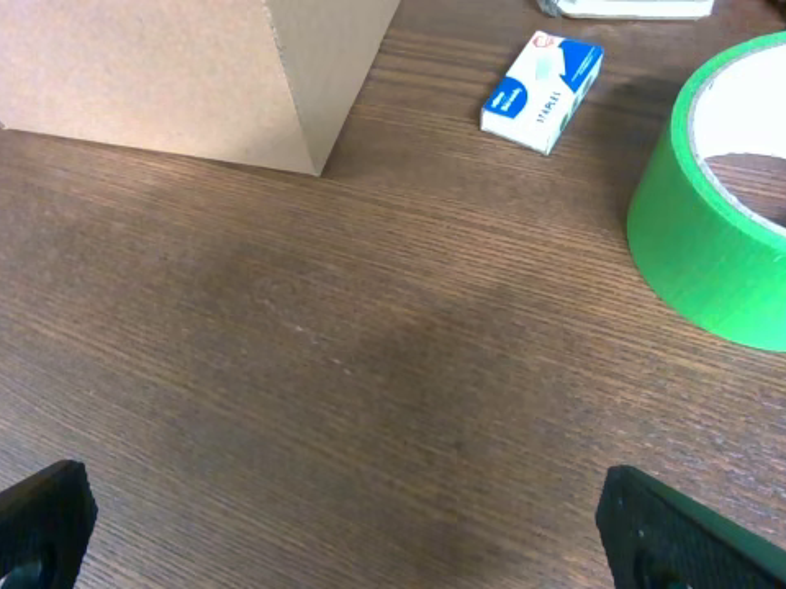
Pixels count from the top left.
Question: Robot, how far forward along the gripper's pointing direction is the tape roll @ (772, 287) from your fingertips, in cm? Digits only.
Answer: 6.5

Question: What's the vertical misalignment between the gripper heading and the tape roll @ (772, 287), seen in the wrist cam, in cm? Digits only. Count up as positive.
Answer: +1.1

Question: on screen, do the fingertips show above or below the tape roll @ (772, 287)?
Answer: below

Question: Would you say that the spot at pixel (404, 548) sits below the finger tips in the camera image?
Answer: yes

